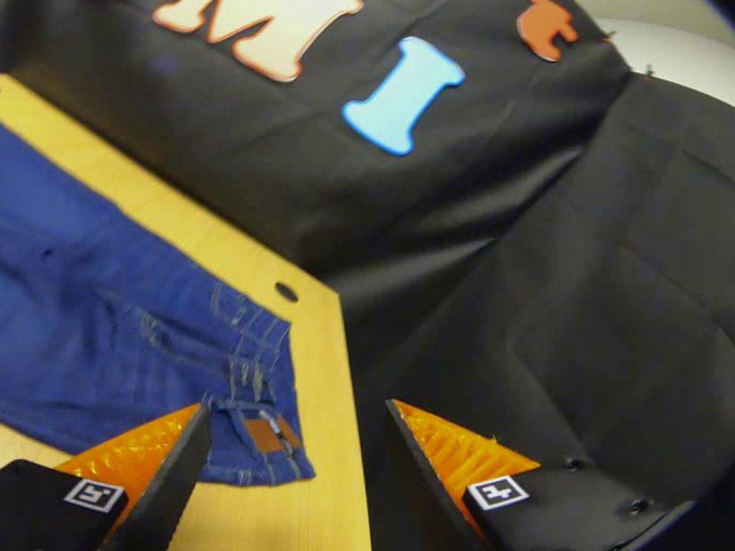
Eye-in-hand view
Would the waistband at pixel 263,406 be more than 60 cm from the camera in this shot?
no
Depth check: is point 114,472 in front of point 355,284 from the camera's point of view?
yes
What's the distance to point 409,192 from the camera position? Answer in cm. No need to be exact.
75
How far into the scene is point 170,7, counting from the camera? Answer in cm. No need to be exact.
41
